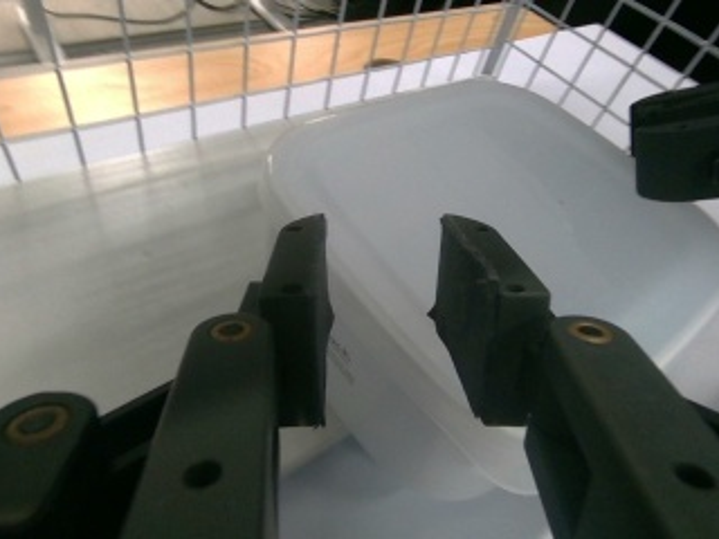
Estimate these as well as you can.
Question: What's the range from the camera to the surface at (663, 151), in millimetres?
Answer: 145 mm

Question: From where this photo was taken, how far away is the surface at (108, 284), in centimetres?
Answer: 17.2 cm

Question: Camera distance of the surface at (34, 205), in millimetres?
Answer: 189 mm

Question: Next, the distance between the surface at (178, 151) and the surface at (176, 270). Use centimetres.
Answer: 7.3 cm

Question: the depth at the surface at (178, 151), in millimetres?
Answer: 226 mm

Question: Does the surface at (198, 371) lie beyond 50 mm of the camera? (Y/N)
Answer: Y

